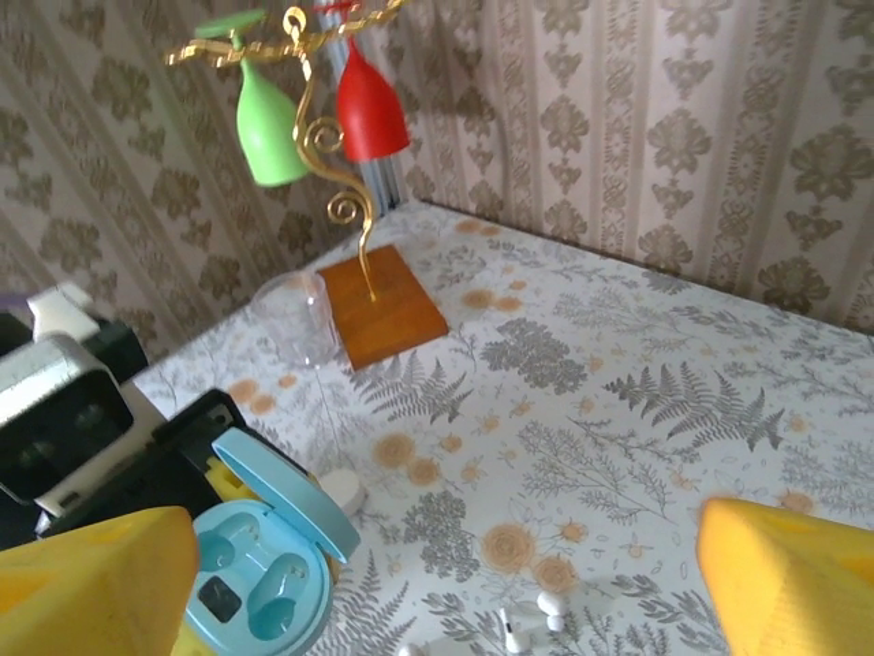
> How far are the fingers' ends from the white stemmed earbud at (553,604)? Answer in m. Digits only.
0.336
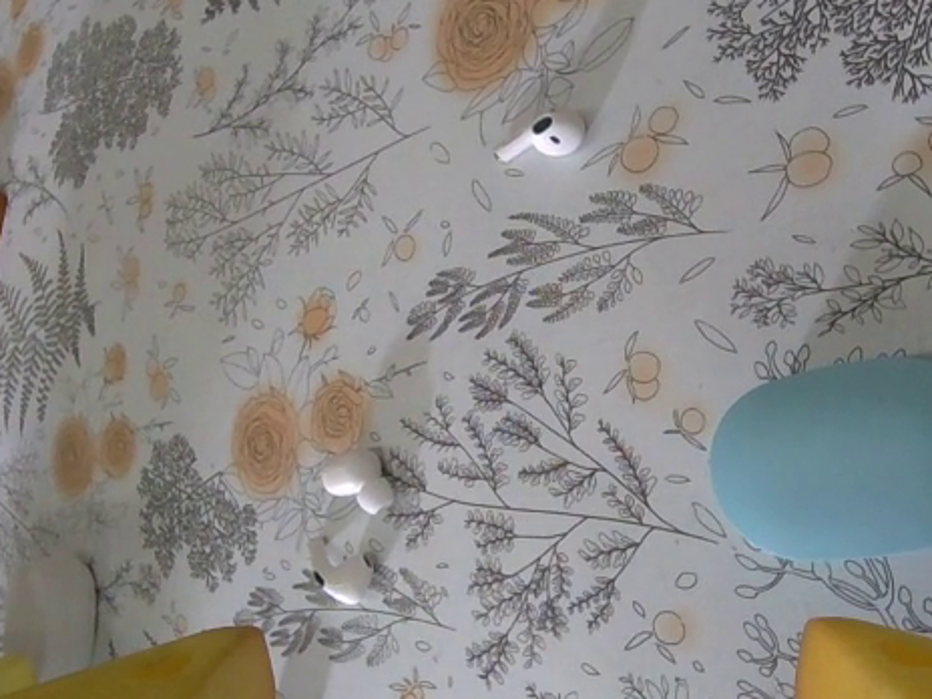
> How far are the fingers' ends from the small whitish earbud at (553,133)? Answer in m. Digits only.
0.164
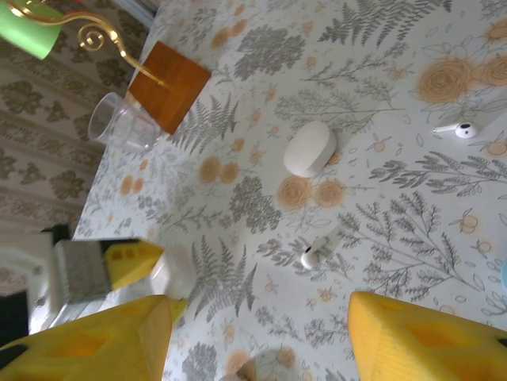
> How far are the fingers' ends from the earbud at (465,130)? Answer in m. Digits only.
0.234
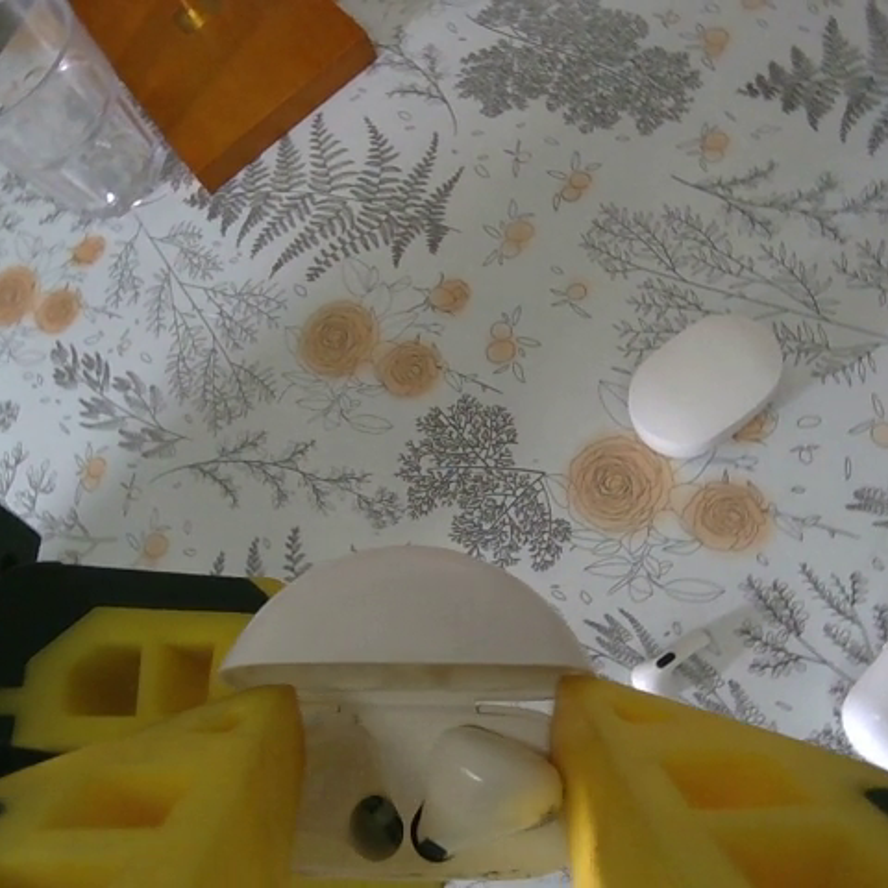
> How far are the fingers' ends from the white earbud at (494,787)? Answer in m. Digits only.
0.013
